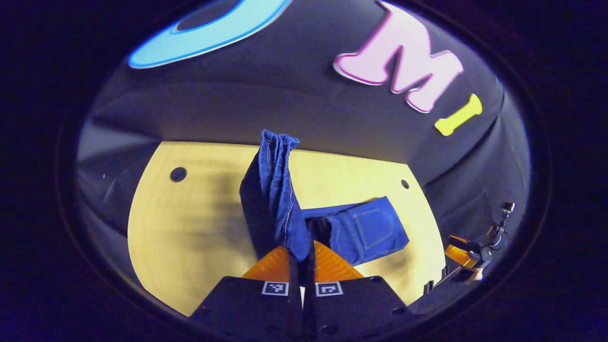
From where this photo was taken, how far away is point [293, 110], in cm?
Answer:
29.9 cm
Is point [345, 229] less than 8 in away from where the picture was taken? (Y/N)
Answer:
N
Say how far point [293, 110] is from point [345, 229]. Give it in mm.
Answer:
338 mm
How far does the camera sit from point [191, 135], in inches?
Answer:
12.5 in
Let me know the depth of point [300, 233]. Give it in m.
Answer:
0.129 m
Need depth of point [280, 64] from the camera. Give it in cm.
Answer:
18.4 cm
